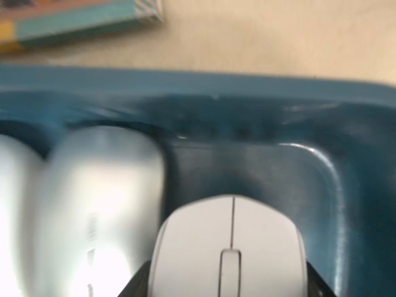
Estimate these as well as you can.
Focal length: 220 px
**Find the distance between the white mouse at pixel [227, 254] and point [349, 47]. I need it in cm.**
Close to 11.7 cm.

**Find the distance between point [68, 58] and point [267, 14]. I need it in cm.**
Close to 11.1 cm.

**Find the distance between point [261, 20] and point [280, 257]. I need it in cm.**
Close to 10.9 cm.

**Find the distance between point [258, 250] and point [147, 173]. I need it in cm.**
Close to 5.9 cm.

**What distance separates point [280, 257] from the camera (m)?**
Depth: 0.075 m.

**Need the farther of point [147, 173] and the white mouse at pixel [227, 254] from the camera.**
Point [147, 173] is the more distant one.

